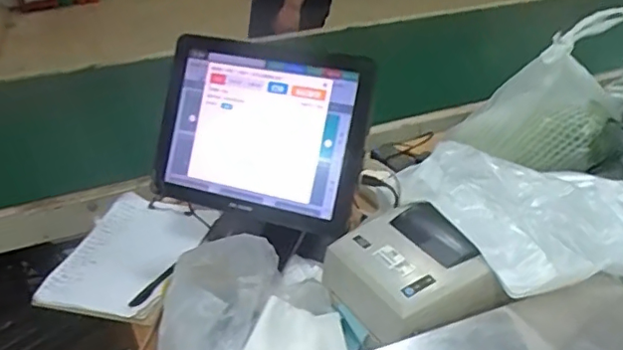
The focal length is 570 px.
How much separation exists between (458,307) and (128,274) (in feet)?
1.803

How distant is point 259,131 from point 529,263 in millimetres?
458

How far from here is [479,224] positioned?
816 millimetres

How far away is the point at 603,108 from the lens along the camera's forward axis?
1.106 metres

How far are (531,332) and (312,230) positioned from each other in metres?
0.389

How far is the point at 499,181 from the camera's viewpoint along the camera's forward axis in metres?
0.902

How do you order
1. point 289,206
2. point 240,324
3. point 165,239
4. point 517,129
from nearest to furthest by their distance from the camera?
point 240,324 → point 289,206 → point 165,239 → point 517,129

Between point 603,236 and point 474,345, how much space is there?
0.310 metres

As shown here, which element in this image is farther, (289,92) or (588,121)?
(588,121)

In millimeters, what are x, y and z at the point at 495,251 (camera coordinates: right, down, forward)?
(256, 106, 789)

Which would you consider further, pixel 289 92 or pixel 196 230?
pixel 196 230

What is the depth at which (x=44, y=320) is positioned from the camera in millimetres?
1290

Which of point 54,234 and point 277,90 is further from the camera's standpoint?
point 54,234

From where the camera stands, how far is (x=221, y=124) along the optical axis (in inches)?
36.41

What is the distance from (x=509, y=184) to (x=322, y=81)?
33.6cm

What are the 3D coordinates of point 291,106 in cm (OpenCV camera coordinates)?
(-3.3, -10.9, 90.3)

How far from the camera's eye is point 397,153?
126.6cm

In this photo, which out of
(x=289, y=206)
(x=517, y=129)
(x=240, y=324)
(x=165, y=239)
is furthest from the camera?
(x=517, y=129)

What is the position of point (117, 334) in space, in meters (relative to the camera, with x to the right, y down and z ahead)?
(-0.469, 0.387, 1.370)

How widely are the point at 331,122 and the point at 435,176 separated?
0.194m

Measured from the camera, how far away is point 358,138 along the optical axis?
0.898 meters

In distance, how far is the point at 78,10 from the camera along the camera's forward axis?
7.457ft

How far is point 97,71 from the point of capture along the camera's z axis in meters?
1.427
